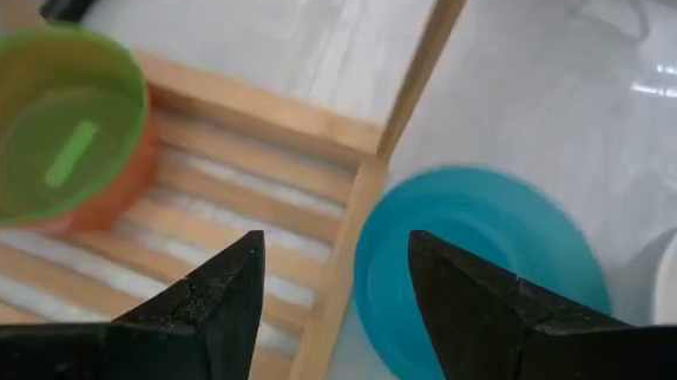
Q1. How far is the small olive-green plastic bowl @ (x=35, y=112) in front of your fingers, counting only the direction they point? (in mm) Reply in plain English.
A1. 142 mm along the approach axis.

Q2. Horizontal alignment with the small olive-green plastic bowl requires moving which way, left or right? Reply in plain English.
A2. Pretty sure it's left.

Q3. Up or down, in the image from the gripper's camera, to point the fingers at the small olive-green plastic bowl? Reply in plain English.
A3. It's up.

